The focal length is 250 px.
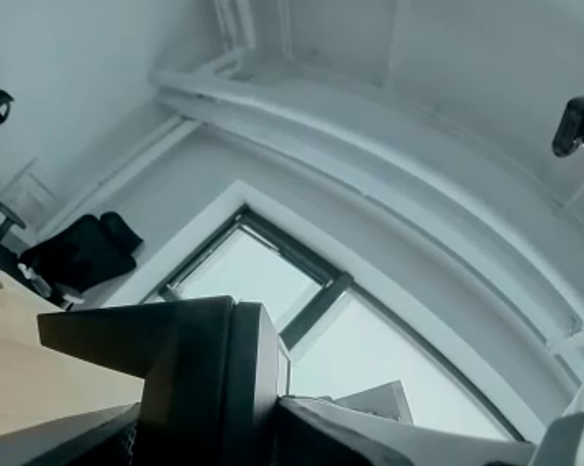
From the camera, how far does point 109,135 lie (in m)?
1.72

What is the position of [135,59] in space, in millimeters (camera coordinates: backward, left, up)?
(-1628, 1143, 1510)

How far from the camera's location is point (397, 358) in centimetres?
147.1

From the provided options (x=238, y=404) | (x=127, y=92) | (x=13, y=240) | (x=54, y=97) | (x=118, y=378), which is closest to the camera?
(x=238, y=404)

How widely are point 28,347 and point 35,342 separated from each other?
0.03 m

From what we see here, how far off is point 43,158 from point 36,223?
0.55m

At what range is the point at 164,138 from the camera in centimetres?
177.3

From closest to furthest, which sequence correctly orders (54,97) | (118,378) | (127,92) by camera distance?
(118,378), (54,97), (127,92)

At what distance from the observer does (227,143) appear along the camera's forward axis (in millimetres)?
2028

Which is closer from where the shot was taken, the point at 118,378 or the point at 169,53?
the point at 118,378

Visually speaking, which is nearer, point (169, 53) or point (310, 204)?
point (310, 204)

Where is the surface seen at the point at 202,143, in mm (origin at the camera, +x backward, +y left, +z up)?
(-2052, 729, 803)

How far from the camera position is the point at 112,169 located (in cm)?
158.1

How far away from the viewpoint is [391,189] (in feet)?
4.29

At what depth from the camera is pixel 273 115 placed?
1.64 meters

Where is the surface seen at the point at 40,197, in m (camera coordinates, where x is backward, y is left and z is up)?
(-1.308, 1.894, 0.388)

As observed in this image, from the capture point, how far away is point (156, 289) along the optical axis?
5.197ft

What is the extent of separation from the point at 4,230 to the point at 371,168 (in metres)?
1.95

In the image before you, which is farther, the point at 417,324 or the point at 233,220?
the point at 233,220

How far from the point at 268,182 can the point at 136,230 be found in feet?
3.30

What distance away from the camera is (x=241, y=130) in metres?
1.69

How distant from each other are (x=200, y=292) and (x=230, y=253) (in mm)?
375

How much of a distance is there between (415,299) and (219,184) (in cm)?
145.0
